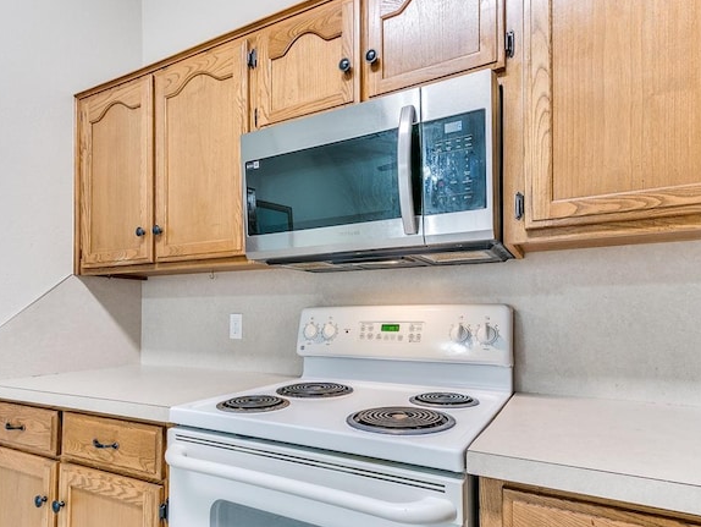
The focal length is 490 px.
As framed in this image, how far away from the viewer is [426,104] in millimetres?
1247

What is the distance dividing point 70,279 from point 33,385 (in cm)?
50

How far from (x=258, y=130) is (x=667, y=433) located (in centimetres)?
133

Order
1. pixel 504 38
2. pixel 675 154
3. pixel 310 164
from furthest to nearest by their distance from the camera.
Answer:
pixel 310 164, pixel 504 38, pixel 675 154

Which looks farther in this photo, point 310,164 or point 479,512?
point 310,164

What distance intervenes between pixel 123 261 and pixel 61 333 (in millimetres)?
403

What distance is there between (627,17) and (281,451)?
121 centimetres

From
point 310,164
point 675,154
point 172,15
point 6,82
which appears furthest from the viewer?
point 172,15

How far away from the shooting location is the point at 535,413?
1.17 metres

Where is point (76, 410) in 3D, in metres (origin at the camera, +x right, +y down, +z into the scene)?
(-0.83, 0.45, 1.50)

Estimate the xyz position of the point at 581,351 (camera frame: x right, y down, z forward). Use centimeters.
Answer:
(64, 24, 136)

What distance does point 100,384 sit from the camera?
5.49 ft

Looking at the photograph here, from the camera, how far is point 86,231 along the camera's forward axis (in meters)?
2.01

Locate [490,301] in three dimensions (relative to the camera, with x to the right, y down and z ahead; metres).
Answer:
(0.43, 0.12, 1.50)

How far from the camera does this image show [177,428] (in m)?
1.25

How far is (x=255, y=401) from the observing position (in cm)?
130

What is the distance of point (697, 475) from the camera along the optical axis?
76cm

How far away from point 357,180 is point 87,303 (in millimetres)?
1373

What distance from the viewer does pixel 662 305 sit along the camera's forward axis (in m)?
1.27

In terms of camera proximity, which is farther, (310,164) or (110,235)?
(110,235)

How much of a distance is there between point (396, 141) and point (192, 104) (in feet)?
2.81

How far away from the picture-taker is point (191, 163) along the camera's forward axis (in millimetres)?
1748

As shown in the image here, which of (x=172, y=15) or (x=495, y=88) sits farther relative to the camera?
(x=172, y=15)
